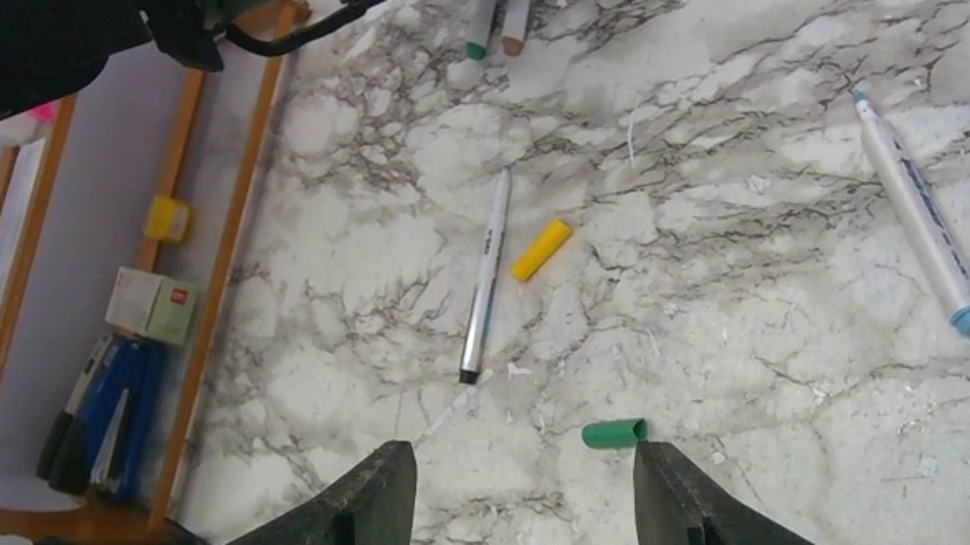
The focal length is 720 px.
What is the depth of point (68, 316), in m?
0.676
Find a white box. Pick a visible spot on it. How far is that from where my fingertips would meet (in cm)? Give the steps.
Where the fingertips would meet: pixel (525, 456), depth ≈ 14.9 cm
White box: pixel (152, 306), depth ≈ 62.1 cm
Ahead = object depth − fingertip depth = 62.1 − 14.9 = 47.2 cm
Right of the fingertips ≈ -34.7 cm
Down from the fingertips ≈ -7.2 cm
Total distance = √(ahead² + right² + down²) = √(47.2² + (-34.7)² + (-7.2)²) = 59.0 cm
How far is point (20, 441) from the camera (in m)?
0.661
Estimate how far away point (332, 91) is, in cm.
58.1
